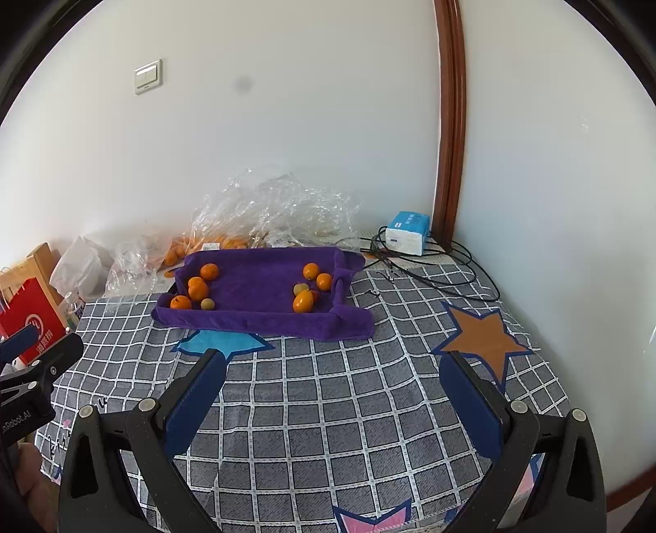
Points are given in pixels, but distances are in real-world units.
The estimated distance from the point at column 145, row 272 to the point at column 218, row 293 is 8 inches.
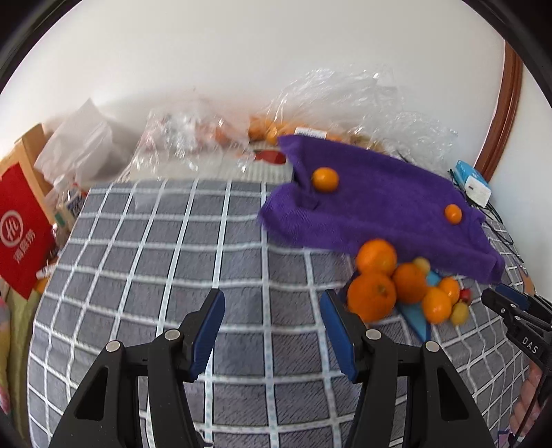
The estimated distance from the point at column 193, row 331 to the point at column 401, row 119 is 20 inches.
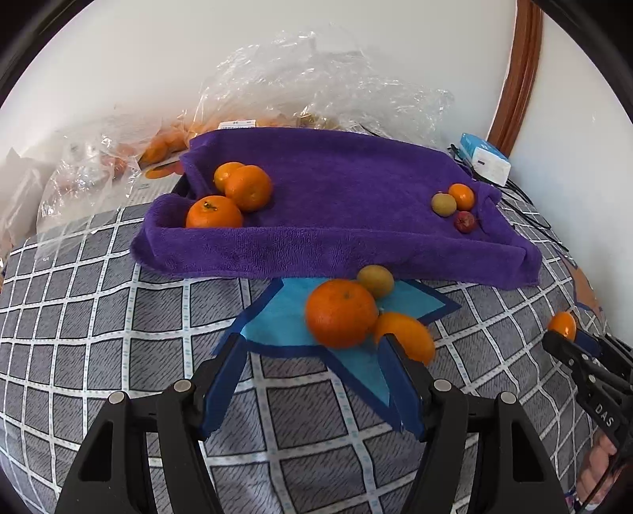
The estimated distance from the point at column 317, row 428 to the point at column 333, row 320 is 2 inches.
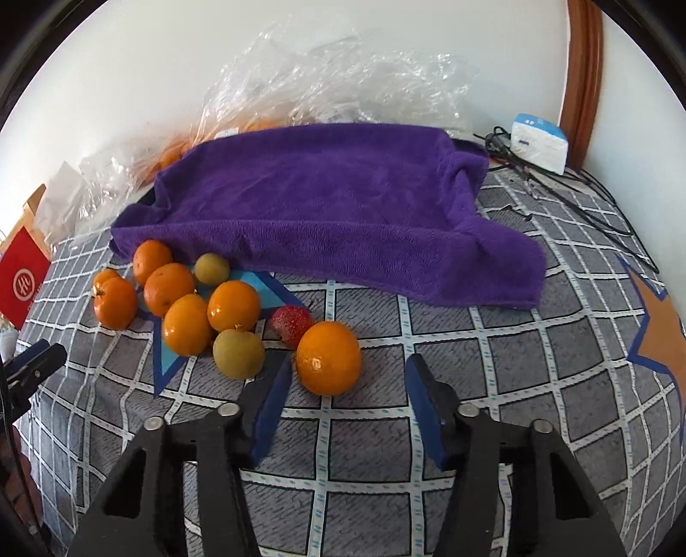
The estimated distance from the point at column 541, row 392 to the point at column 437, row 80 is 15 inches.
